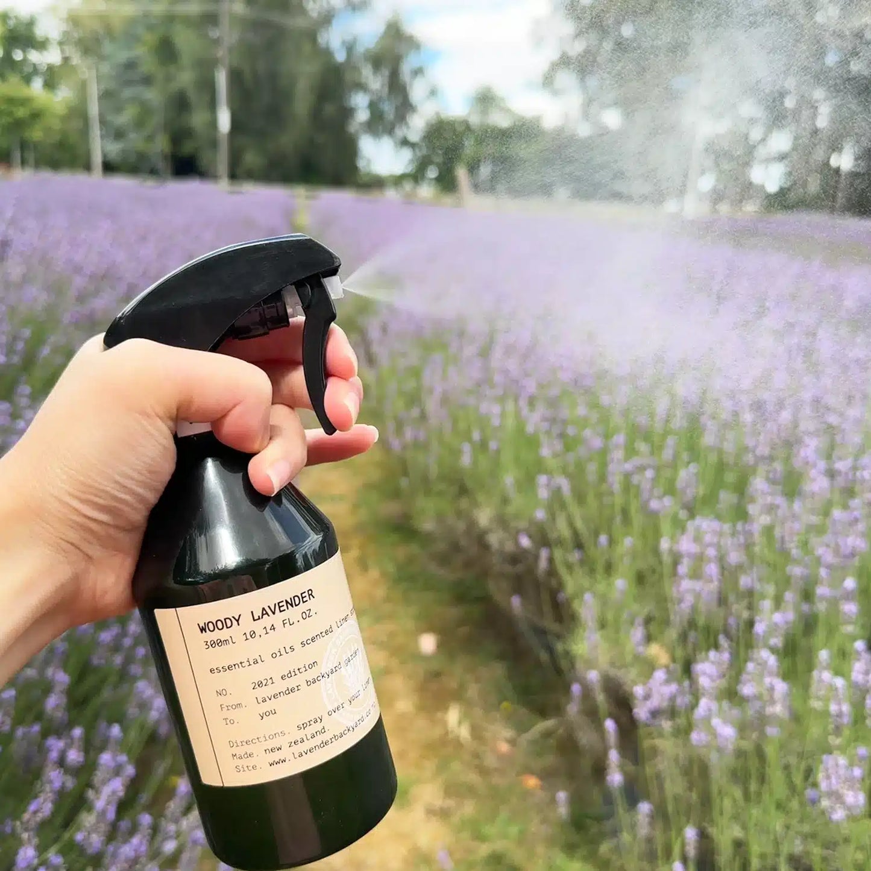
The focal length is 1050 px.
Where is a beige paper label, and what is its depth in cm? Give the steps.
Pixel: (271, 677)
Edge pixels: (196, 757), (349, 591)
Apparent span = √((349 - 196)² + (757 - 591)²) = 226 px
Actual span ≈ 7.2 cm
Distance = focal length · actual span / apparent span = 1050 · 7.2 / 226 = 33.5 cm
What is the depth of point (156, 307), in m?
0.332
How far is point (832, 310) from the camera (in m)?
0.457
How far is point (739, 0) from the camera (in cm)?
43.5
